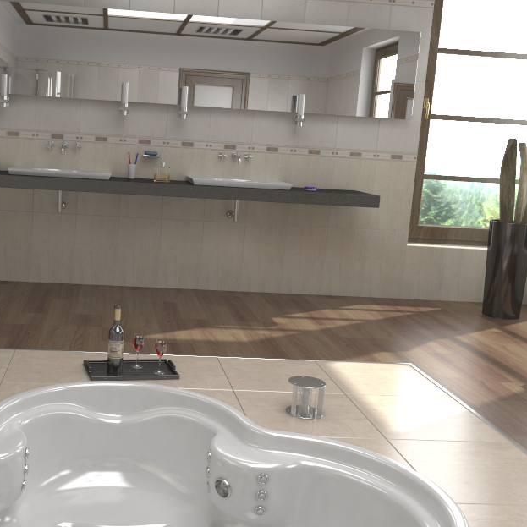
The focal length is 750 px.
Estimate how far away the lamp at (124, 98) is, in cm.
505.0
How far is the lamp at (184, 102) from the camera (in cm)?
508.2
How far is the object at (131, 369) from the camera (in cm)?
344.0
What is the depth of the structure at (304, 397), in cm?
303.6
